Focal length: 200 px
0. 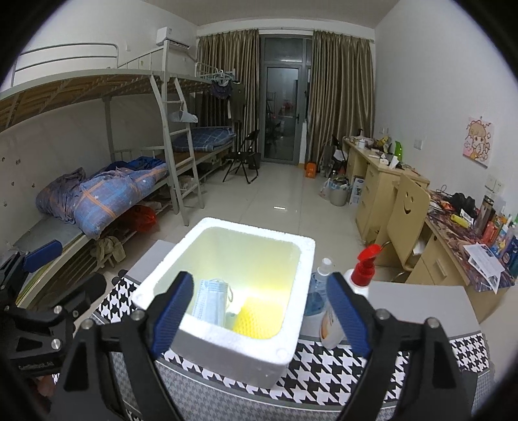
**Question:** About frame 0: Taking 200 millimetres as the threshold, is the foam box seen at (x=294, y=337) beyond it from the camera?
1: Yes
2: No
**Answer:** 2

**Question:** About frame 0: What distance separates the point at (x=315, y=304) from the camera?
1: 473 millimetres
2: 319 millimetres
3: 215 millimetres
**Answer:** 2

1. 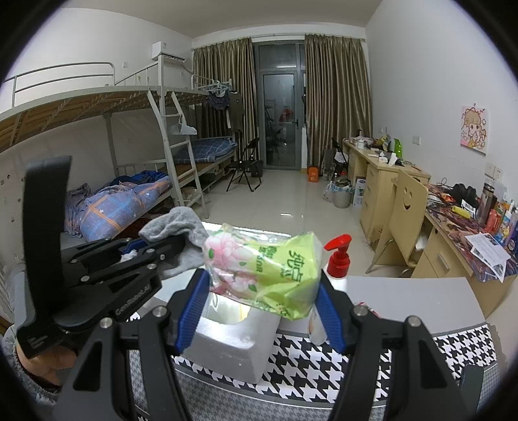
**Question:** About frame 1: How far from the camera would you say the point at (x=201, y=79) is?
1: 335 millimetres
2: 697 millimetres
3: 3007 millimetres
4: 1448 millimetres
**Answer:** 3

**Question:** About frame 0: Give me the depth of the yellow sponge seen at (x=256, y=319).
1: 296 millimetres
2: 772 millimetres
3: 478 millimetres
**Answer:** 1

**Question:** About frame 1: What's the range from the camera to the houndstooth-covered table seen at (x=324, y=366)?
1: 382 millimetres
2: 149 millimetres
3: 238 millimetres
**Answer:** 3

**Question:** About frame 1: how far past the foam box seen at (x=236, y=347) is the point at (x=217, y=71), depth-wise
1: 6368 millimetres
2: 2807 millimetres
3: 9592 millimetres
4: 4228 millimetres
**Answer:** 2

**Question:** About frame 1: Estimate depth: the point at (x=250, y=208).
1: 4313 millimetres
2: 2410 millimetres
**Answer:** 2

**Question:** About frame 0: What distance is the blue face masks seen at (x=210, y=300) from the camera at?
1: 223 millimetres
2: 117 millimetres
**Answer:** 1

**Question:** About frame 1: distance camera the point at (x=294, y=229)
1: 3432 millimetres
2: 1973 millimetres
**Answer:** 2

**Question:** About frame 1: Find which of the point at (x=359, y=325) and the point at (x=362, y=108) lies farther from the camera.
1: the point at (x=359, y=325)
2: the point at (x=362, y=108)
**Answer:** 2

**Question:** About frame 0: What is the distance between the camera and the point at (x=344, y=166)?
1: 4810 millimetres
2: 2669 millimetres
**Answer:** 2

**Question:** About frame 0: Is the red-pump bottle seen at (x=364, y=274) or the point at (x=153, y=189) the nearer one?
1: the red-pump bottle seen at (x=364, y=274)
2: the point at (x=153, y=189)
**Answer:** 1

